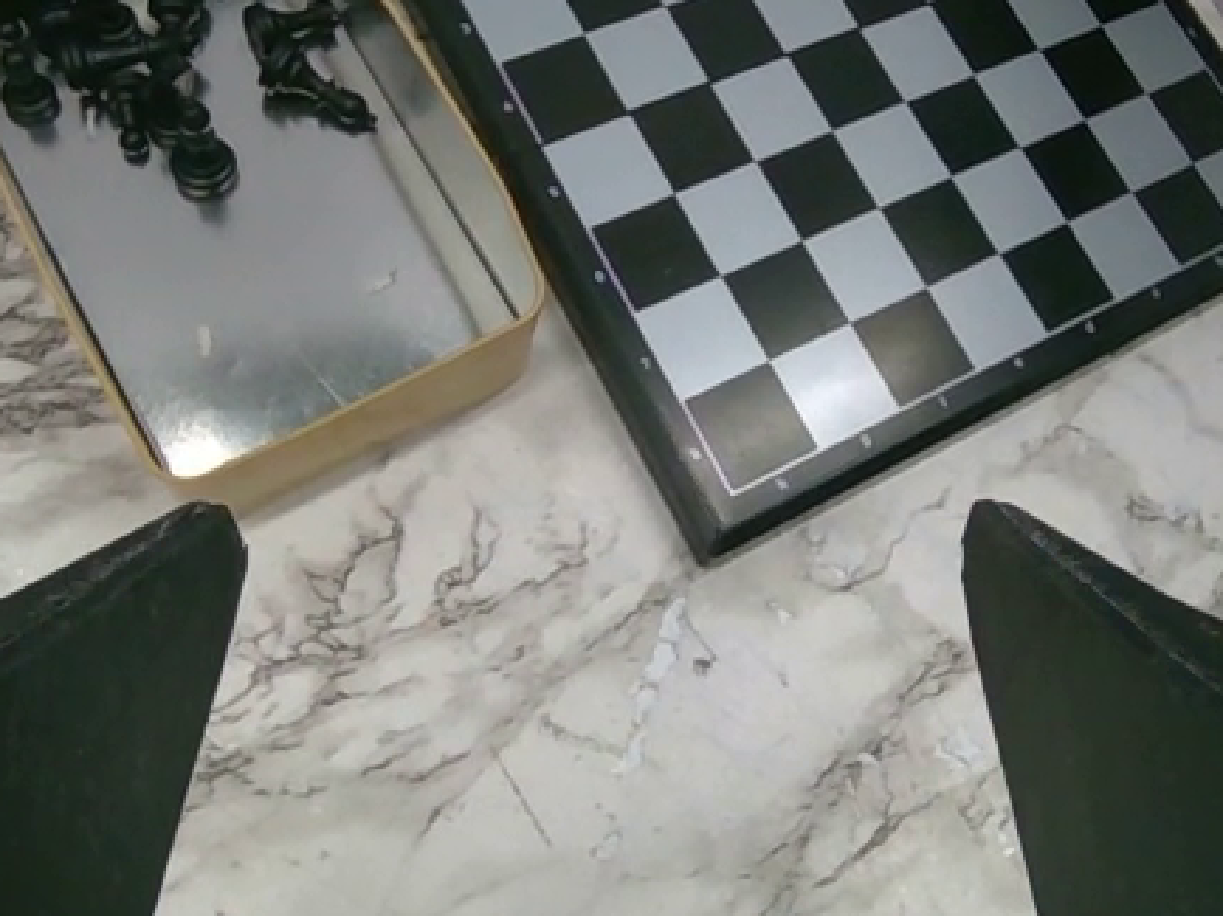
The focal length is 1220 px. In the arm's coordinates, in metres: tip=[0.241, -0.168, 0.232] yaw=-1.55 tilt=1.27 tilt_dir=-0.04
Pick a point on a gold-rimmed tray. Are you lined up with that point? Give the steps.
Gold-rimmed tray: at (325, 449)
Spot straight below the gripper: (473, 728)
Error right in the picture ≈ -0.047 m
Error up in the picture ≈ 0.071 m
Picture right, in the arm's axes = (cos(yaw), sin(yaw)) = (cos(-1.55), sin(-1.55)) = (0.021, -1.000)
Picture up, in the arm's axes = (-sin(yaw), cos(yaw)) = (1.000, 0.021)
Move = error right × picture right + error up × picture up = -0.047 × (0.021, -1.000) + 0.071 × (1.000, 0.021) = (0.070, 0.048) m
Goal = tip + move = (0.241, -0.168) + (0.070, 0.048) = (0.311, -0.120) m
Length of the move = √(0.070² + 0.048²) = 0.085 m
Lined up (within 0.02 m)? 0.085 ≥ 0.02, so no
